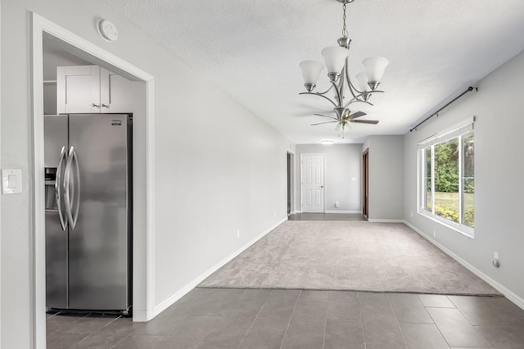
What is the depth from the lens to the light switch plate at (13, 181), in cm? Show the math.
Opposite edges: (11, 168), (11, 194)
True size parallel to the image plane: about 12.8 cm
Size in pixels = 194 - 168 = 26 px
Focal length: about 310 px
Depth = focal length * true size / size in pixels = 310 * 12.8 / 26 = 152.6 cm
